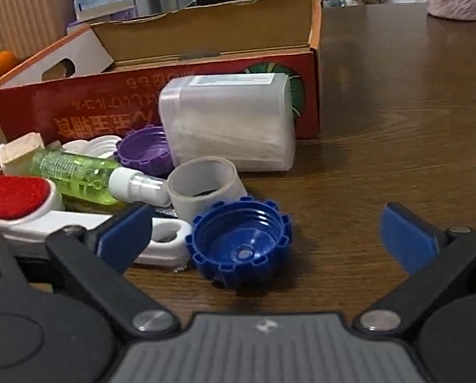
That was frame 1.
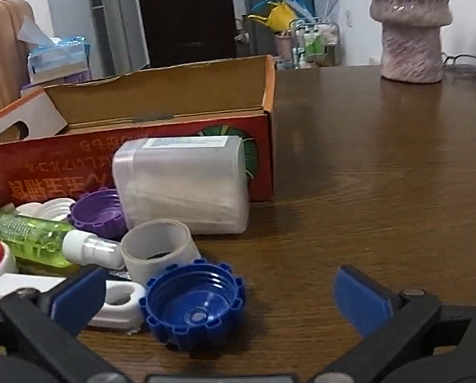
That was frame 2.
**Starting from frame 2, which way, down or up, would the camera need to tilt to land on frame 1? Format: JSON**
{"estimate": "down"}

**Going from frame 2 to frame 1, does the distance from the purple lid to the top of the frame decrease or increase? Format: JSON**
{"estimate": "decrease"}

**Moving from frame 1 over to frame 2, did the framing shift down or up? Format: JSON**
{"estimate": "up"}

